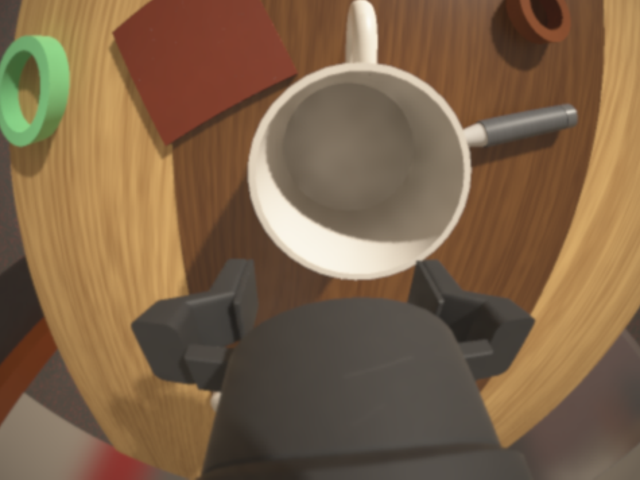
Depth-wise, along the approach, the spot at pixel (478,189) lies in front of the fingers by 3.6 in.
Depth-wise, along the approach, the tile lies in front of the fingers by 3.8 in.
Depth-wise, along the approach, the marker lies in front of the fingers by 2.9 in.
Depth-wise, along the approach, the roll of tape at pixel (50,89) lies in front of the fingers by 3.5 in.
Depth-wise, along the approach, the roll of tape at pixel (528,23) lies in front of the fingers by 2.9 in.
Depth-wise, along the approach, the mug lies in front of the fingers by 3.7 in.
